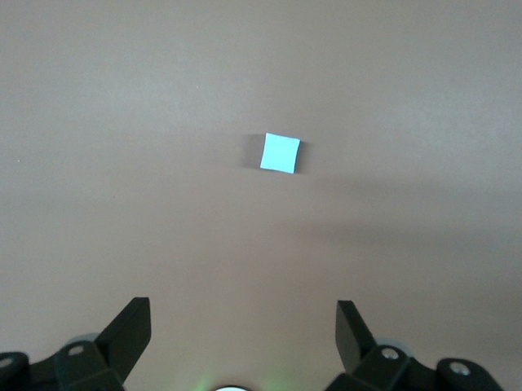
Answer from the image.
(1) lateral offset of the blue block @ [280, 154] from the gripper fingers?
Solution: Right by 3.8 cm
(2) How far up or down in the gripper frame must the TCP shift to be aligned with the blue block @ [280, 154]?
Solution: Up by 10.5 cm
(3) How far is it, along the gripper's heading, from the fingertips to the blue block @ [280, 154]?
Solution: Around 38.9 cm
